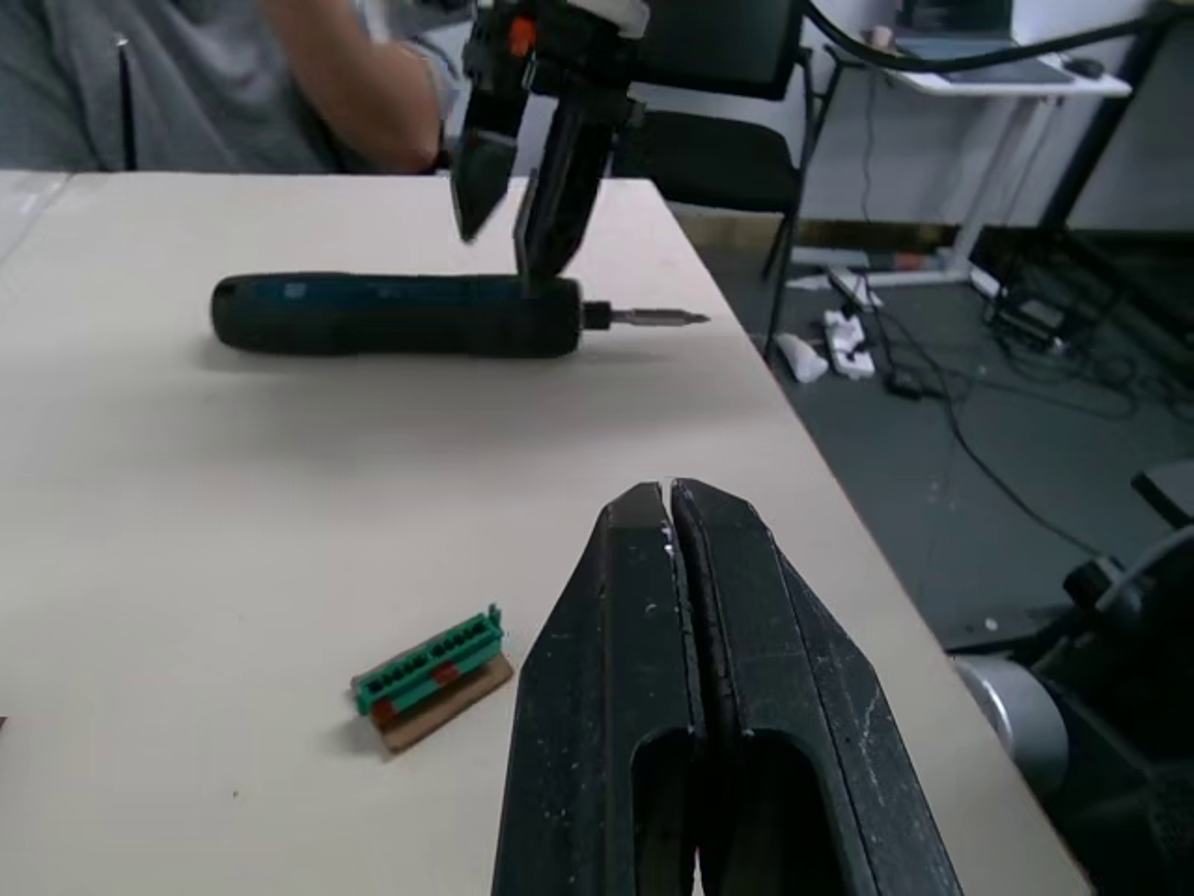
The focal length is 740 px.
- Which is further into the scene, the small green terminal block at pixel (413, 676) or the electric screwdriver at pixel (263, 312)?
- the electric screwdriver
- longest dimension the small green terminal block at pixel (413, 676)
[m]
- about 0.046 m
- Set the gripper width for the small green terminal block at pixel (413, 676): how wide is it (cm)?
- about 1.4 cm
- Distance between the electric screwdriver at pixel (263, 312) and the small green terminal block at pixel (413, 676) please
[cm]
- about 21.1 cm
